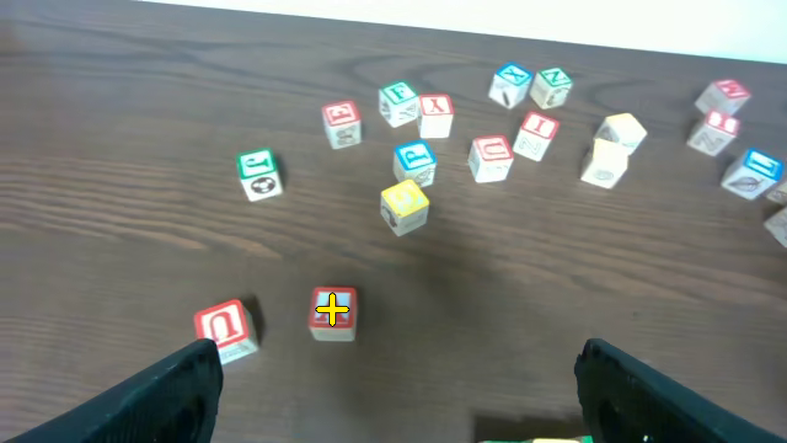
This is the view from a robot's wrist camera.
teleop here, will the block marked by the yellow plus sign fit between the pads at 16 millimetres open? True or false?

false

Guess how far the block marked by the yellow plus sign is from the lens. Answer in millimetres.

275 millimetres

